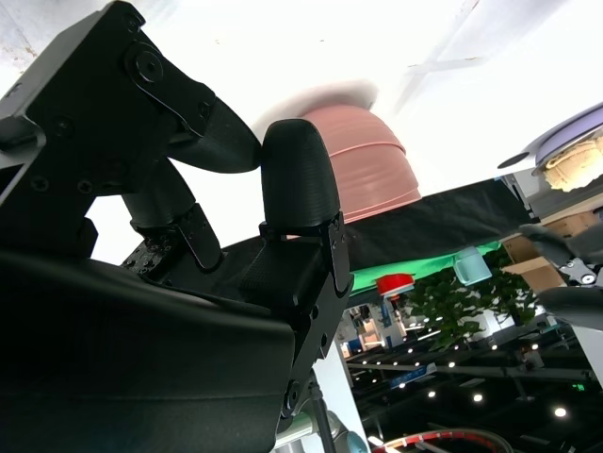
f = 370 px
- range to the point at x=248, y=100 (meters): 0.280
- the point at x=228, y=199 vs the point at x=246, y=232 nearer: point at x=228, y=199
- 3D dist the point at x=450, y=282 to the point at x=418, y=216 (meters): 2.978
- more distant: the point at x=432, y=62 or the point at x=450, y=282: point at x=450, y=282
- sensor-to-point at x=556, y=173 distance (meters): 0.656
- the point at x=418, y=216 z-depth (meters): 0.949
